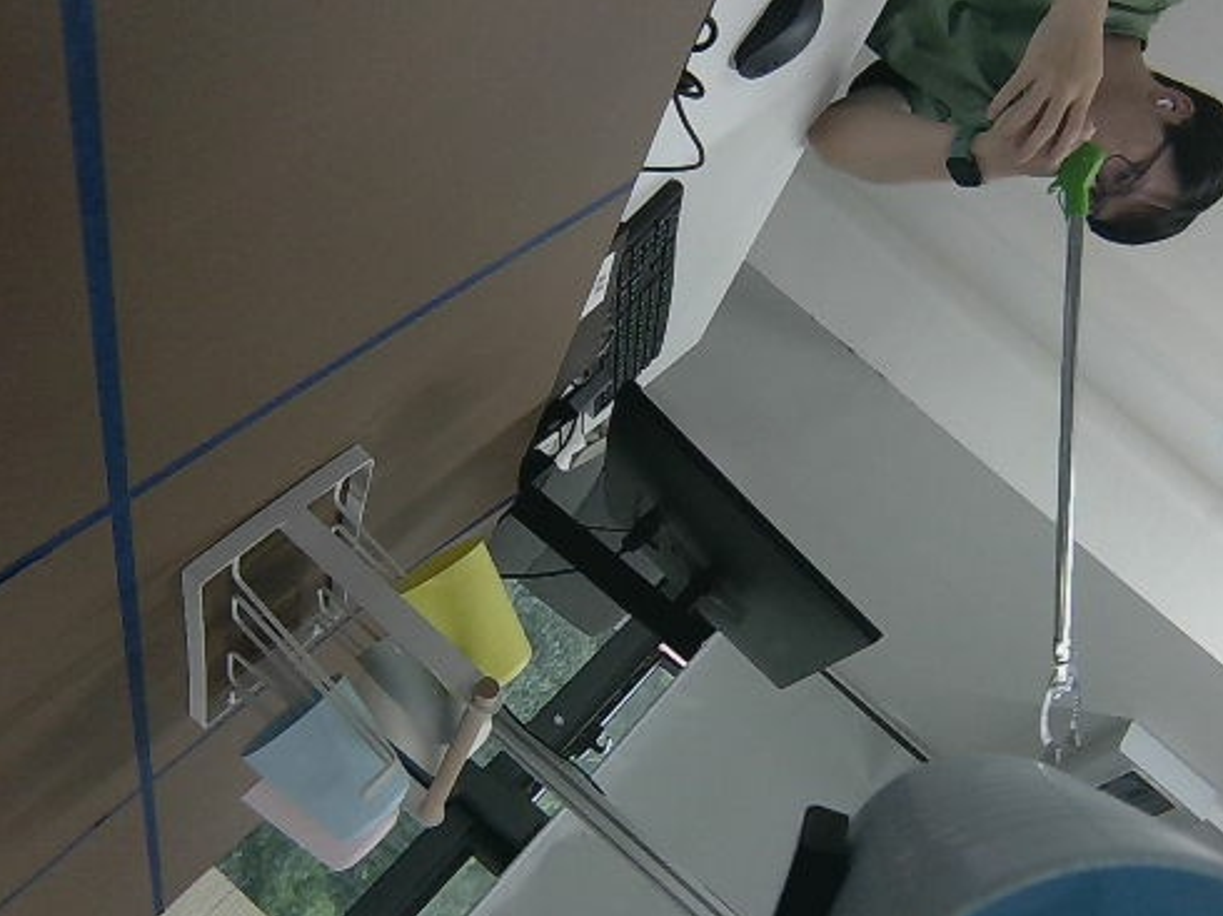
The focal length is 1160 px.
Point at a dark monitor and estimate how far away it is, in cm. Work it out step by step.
Pixel: (730, 570)
Edge pixels: (607, 445), (824, 665)
Span in pixels = sqrt((824 - 607)^2 + (665 - 445)^2) = 309 px
Real span ≈ 31.3 cm
Distance from the camera = focal length * real span / span in pixels = 1160 * 31.3 / 309 = 117.5 cm
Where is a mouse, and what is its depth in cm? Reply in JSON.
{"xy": [792, 16], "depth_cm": 105.2}
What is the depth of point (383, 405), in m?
0.704
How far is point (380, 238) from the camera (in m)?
0.559
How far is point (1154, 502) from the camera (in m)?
2.474
